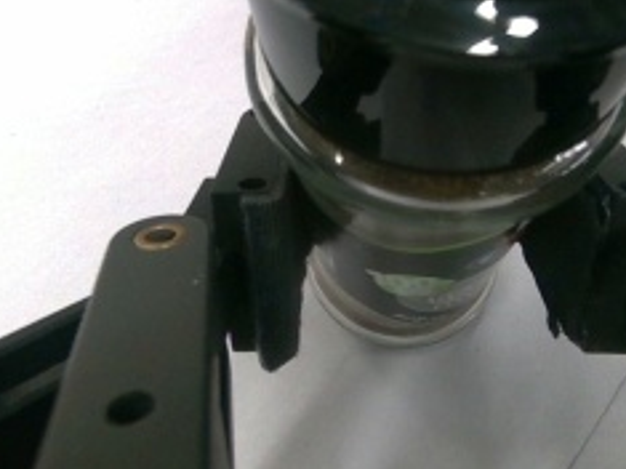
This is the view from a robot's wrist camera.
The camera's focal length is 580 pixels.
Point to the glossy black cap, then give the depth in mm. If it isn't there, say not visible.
x=478, y=3, 29 mm
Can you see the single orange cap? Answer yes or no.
No
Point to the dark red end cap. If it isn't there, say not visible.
not visible
